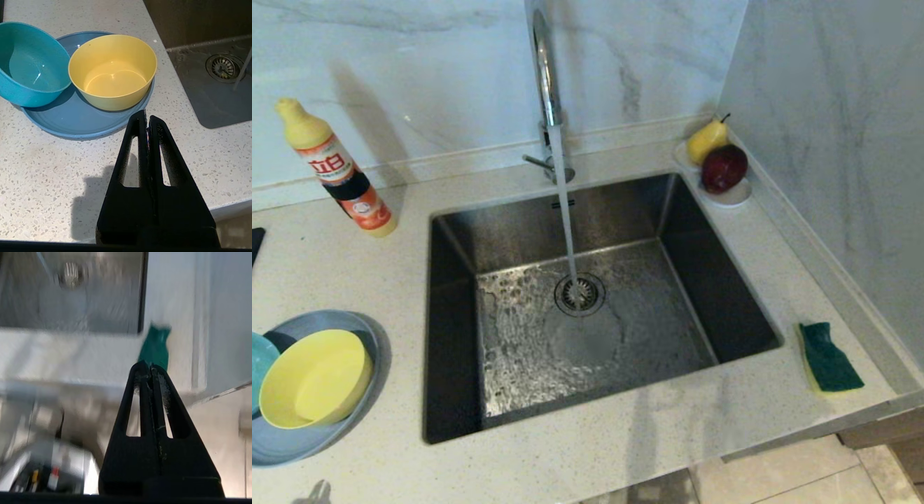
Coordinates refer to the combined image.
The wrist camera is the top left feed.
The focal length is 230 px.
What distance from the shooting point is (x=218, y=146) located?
0.31 m

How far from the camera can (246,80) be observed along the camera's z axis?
586 millimetres

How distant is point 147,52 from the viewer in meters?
0.32

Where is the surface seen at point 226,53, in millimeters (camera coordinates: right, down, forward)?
(282, -202, 641)

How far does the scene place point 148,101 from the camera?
0.34 m

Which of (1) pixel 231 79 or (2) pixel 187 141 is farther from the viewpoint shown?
(1) pixel 231 79

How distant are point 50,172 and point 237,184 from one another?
234mm

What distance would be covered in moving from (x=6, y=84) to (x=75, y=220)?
0.17 metres

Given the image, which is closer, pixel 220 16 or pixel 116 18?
pixel 116 18

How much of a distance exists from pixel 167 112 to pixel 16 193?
227mm

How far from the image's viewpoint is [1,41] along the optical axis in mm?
287

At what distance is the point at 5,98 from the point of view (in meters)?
0.28

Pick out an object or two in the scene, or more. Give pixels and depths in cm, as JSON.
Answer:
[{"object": "plate", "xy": [80, 119], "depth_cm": 31.5}, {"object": "teal bowl", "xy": [26, 64], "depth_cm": 32.2}]

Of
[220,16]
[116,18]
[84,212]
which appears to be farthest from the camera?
[220,16]

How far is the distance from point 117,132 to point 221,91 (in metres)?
0.37

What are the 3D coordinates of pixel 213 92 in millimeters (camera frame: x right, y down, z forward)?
(216, -82, 566)

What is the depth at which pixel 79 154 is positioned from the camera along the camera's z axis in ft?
0.98

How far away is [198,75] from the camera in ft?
1.96
